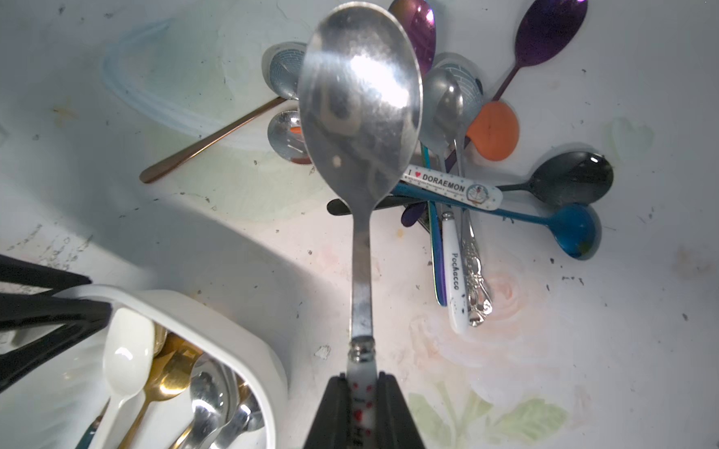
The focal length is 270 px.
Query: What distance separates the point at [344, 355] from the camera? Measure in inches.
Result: 8.4 in
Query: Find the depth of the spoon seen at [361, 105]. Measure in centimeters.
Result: 10.6 cm
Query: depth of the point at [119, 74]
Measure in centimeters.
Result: 22.7 cm
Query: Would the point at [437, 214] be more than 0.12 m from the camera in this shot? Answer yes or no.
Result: yes
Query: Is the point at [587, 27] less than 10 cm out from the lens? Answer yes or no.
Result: no
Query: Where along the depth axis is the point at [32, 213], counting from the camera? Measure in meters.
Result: 0.219 m
